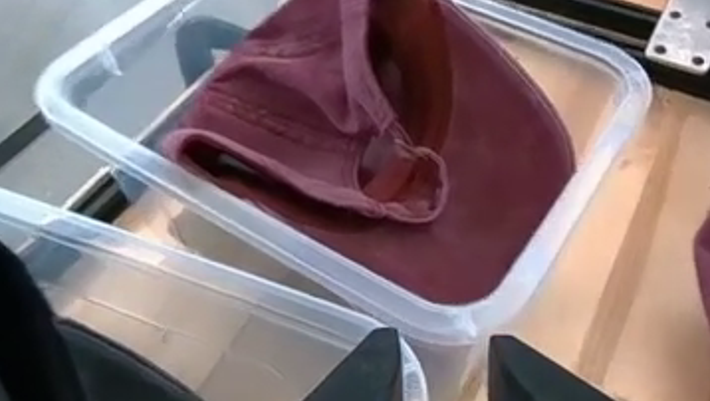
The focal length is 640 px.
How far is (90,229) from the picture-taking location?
10.24 inches

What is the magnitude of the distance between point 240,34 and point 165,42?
0.186ft

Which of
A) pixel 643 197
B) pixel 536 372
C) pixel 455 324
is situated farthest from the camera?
pixel 643 197

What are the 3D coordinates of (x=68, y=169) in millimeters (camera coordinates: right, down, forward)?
(-747, -77, 1735)

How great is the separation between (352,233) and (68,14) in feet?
7.29

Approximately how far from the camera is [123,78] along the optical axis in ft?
1.17

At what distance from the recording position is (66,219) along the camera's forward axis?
0.26m

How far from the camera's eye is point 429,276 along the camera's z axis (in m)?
0.31

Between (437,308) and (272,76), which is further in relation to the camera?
(272,76)

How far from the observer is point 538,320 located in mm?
388

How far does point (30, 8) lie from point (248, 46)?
218.6 cm

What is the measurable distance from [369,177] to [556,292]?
144mm

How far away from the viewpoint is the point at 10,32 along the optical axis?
85.16 inches

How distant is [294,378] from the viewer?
373 millimetres

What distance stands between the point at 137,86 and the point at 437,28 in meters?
0.17

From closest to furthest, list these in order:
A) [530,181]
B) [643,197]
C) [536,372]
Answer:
[536,372]
[530,181]
[643,197]

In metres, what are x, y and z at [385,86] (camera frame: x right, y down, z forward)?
(0.017, -0.061, 0.352)

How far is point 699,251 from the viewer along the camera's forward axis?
349 millimetres

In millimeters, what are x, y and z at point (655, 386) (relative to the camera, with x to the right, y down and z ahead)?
(175, 108, 356)

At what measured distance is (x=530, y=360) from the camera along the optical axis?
90 millimetres

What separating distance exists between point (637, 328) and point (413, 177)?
0.568ft

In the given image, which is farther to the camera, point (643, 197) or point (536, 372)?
point (643, 197)
